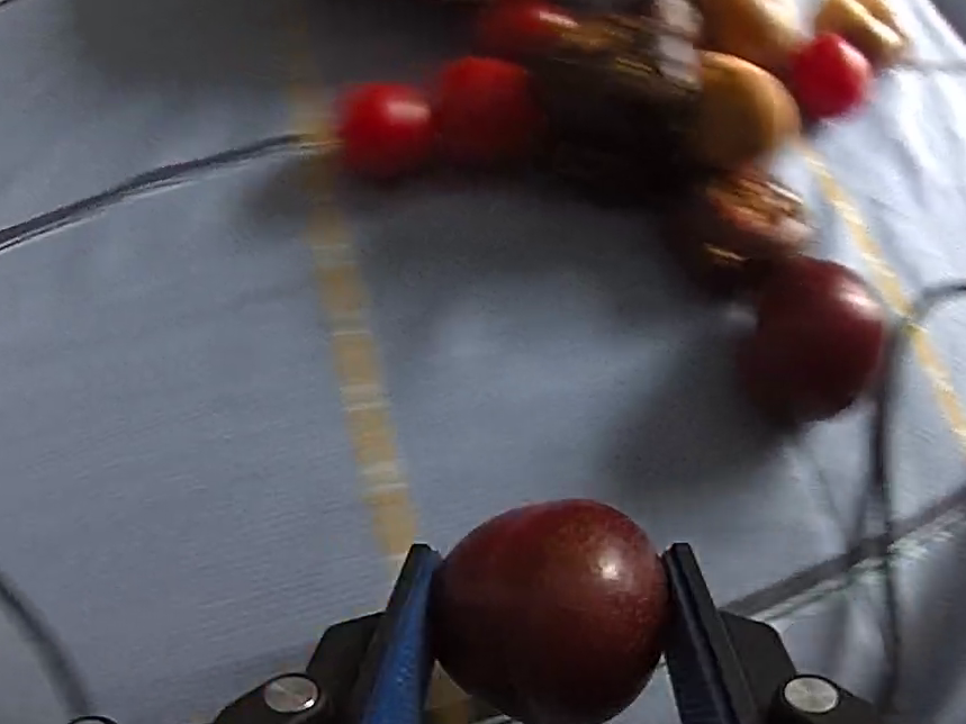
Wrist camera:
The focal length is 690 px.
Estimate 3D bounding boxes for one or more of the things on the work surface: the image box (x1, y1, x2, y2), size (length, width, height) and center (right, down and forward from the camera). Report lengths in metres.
- red tomato: [337, 83, 435, 180]; [0.023, 0.022, 0.022]; [-0.028, -0.061, 0.185] m
- red tomato: [433, 56, 540, 165]; [0.027, 0.026, 0.025]; [-0.001, -0.068, 0.187] m

